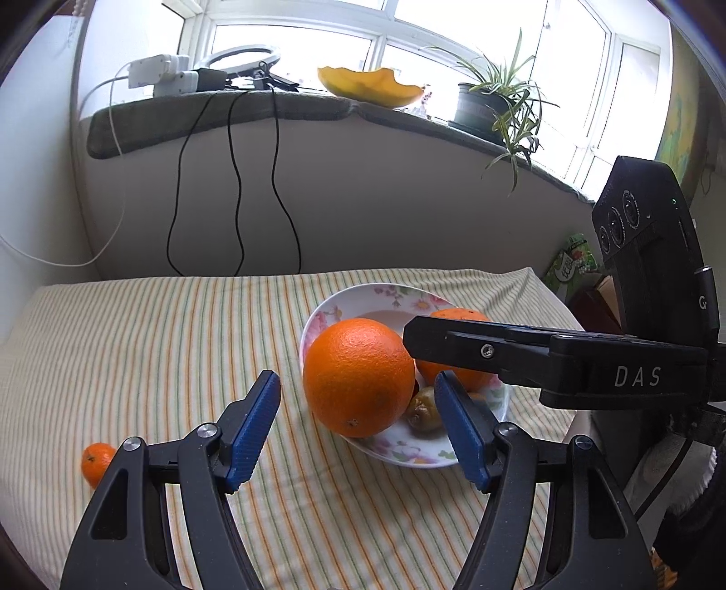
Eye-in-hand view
> State how much farther from the camera the spot at pixel (465, 258) is than the spot at pixel (216, 443).
(A) 211 centimeters (B) 54 centimeters (C) 107 centimeters (D) 28 centimeters
B
> State how much farther from the camera the spot at pixel (280, 94) is than the spot at pixel (371, 464).
(A) 13 centimeters (B) 7 centimeters (C) 4 centimeters (D) 23 centimeters
A
> State how much farther from the camera the spot at pixel (440, 103) is than the spot at pixel (472, 391).
(A) 77 centimeters (B) 165 centimeters
A
> For this image, determine the depth of the spot at pixel (476, 518).
(A) 14 centimeters (B) 8 centimeters (C) 5 centimeters (D) 24 centimeters
A
> How far is the spot at pixel (371, 464) away from the spot at pixel (216, 443)?
(A) 6 centimeters (B) 9 centimeters (C) 4 centimeters (D) 14 centimeters
D
